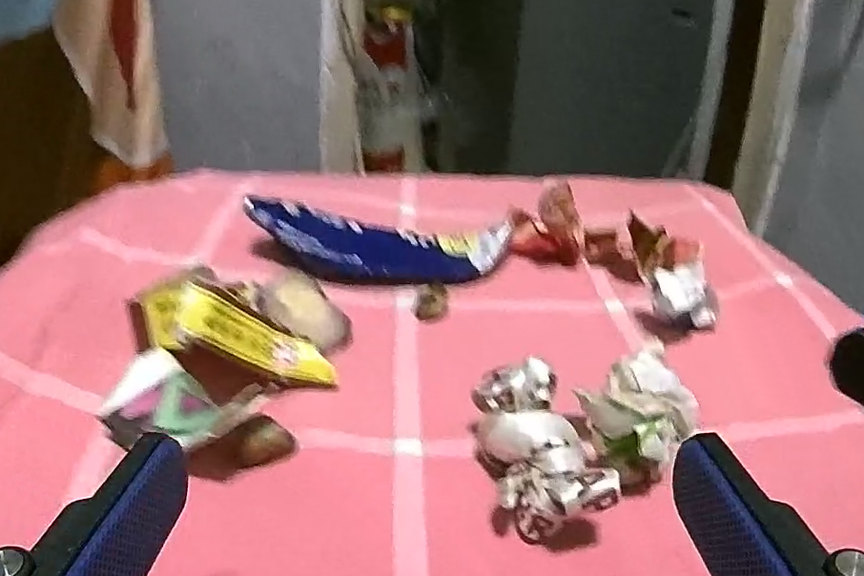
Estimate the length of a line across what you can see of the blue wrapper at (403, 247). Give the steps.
True size ≈ 12.1 cm
Endpoints: (272, 235), (503, 257)
Size in the image = √((503 − 272)² + (257 − 235)²) = 232 px
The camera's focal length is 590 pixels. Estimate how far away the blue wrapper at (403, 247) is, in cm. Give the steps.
Distance = focal length × true size / size in the image = 590 × 12.1 / 232 = 30.8 cm
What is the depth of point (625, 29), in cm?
110.5
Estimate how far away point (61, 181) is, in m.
0.38
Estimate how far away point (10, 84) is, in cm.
28.2
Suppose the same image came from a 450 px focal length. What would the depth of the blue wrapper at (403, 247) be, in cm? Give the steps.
Distance = focal length × true size / size in the image = 450 × 12.1 / 232 = 23.5 cm
